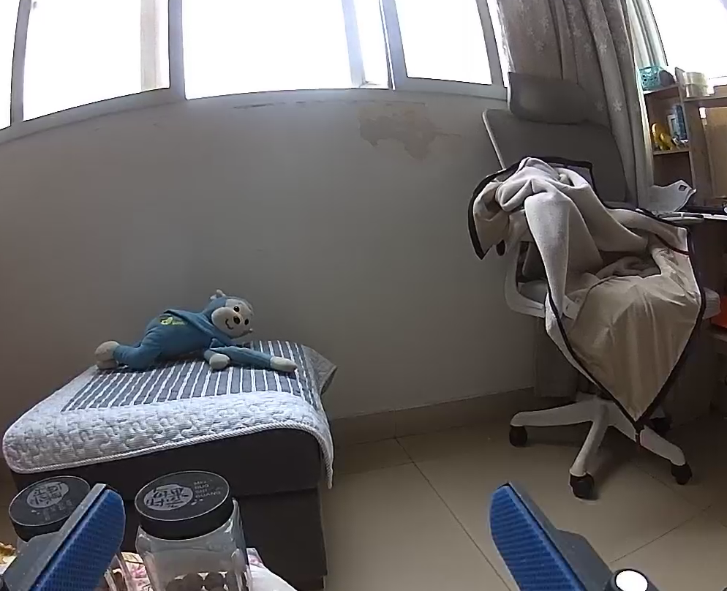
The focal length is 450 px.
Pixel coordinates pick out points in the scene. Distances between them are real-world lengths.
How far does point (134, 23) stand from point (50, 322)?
94.3 centimetres

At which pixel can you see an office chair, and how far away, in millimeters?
[556,100], 1264 millimeters

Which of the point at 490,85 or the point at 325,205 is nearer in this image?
the point at 325,205

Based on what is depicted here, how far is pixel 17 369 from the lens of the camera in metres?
1.03

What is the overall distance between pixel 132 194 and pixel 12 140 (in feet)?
1.48

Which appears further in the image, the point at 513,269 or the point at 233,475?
the point at 513,269

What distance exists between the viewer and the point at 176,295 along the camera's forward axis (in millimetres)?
1156

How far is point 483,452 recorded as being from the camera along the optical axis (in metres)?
1.22

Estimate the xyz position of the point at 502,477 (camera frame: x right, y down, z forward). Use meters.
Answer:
(0.376, 0.461, 1.077)

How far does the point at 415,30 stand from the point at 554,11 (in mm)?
495

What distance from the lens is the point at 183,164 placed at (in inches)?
44.37

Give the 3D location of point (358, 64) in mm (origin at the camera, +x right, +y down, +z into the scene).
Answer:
(4, -720, 1278)

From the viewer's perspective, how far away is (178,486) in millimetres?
373

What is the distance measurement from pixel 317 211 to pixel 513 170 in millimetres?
546

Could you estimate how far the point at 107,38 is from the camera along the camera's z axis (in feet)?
3.47

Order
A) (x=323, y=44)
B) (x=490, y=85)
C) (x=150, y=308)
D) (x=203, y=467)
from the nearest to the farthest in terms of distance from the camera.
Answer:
(x=203, y=467) < (x=150, y=308) < (x=323, y=44) < (x=490, y=85)

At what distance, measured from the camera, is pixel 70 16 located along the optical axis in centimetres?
100.5

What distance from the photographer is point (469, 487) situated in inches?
41.04
